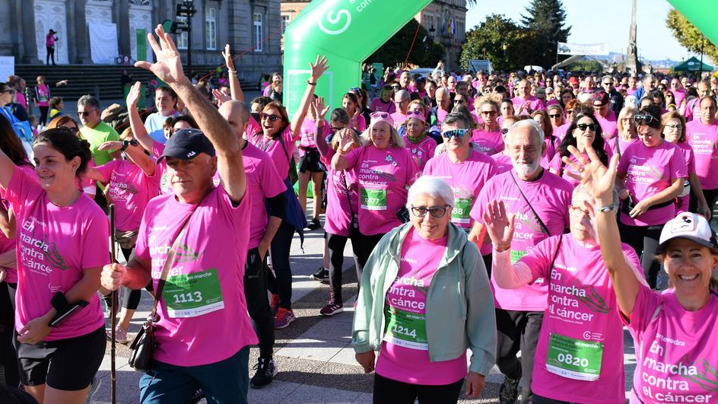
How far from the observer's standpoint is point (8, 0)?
1255 inches

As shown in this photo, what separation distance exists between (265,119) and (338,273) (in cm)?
151

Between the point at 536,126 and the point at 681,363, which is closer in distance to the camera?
the point at 681,363

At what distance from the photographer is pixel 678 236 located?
113 inches

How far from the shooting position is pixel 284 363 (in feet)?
19.2

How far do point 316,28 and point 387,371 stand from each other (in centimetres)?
876

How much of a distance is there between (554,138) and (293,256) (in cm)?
339

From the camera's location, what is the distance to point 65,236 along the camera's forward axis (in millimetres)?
3670

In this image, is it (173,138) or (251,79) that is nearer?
(173,138)

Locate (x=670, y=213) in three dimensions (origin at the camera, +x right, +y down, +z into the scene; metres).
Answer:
(2.65, 0.10, 6.52)

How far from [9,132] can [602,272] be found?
317 centimetres

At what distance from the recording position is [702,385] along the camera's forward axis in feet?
9.12

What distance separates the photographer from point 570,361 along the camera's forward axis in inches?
137

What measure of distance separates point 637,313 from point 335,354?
3356 mm

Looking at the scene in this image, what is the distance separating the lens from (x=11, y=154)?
168 inches

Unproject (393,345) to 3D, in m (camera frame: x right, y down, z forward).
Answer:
(0.16, 0.67, 3.62)

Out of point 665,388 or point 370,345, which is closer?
point 665,388

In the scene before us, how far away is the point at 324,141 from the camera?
289 inches

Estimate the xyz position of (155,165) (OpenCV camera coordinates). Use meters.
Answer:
(-1.62, -0.29, 6.26)

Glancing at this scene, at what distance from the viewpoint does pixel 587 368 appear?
3443 mm

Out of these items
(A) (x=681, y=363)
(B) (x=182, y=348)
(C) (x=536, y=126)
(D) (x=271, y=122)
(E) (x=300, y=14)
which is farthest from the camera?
(E) (x=300, y=14)

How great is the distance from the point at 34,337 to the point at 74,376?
26 cm

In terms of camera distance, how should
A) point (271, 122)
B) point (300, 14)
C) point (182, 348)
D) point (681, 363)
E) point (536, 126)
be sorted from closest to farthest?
point (681, 363), point (182, 348), point (536, 126), point (271, 122), point (300, 14)
